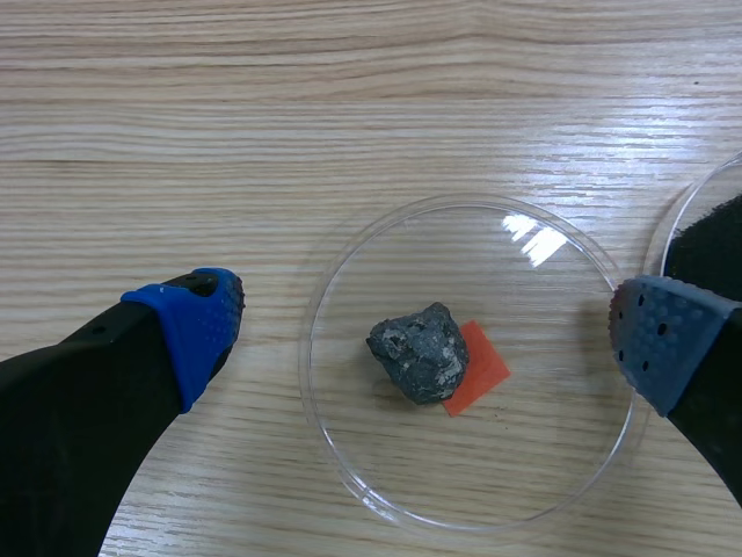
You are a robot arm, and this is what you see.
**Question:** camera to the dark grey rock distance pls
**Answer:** 11.7 cm

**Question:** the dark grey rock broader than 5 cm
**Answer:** no

